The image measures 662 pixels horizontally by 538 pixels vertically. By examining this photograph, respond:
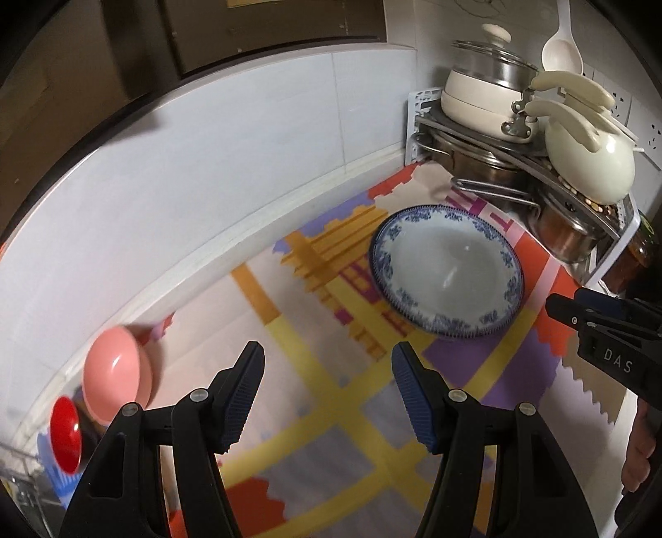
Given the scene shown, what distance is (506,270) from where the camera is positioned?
0.28m

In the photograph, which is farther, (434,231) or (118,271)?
(434,231)

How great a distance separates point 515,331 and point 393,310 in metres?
0.16

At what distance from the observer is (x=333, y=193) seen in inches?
14.18

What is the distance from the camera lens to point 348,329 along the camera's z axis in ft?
0.89

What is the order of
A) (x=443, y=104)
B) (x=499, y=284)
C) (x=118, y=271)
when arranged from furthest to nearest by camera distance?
(x=443, y=104) → (x=499, y=284) → (x=118, y=271)

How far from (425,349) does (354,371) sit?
0.08 m

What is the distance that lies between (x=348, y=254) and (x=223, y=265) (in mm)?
165

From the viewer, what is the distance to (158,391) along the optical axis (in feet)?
0.79

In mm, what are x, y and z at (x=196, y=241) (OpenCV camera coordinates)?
(-163, -50, 283)

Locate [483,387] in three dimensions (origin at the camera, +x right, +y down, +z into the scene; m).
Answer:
(0.160, 0.109, 0.211)

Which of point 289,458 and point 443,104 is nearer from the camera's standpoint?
point 289,458

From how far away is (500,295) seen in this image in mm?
259

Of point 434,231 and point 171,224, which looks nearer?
point 171,224

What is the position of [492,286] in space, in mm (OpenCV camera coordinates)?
(207, 6, 271)

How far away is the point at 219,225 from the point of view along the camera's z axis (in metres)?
0.29

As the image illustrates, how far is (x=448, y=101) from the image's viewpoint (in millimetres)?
280

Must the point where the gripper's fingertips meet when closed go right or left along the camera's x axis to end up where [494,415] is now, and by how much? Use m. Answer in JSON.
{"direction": "right", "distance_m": 0.057}

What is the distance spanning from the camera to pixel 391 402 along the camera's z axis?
8.67 inches

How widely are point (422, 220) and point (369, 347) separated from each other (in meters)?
0.20

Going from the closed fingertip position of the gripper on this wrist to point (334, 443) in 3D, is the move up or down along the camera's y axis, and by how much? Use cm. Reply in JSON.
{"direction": "down", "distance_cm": 11.7}

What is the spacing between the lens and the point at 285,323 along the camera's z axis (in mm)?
282

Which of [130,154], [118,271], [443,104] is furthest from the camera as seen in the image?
[443,104]

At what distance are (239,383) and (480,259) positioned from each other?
0.33 metres

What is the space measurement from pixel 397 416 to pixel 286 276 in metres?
0.21

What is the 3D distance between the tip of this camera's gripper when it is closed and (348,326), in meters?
0.14

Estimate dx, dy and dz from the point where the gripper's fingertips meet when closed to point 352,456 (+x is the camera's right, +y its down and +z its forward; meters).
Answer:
(0.023, 0.127, 0.064)
